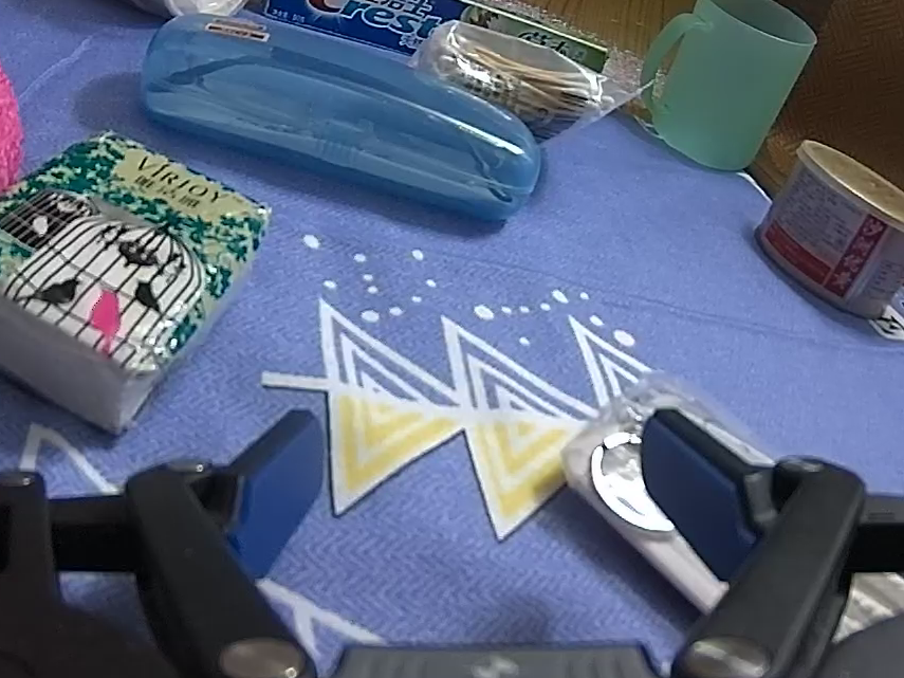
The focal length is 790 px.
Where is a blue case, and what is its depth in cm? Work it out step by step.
Location: (295, 95)
Endpoints: (148, 51), (538, 169)
Apparent size = √((538 - 148)² + (169 - 51)²) = 407 px
Actual size ≈ 14.4 cm
Distance = focal length · actual size / apparent size = 790 · 14.4 / 407 = 28.0 cm
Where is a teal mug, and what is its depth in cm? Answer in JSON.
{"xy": [741, 52], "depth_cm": 44.4}
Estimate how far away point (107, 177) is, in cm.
17.5
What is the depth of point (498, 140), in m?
0.28
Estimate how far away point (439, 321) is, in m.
0.23
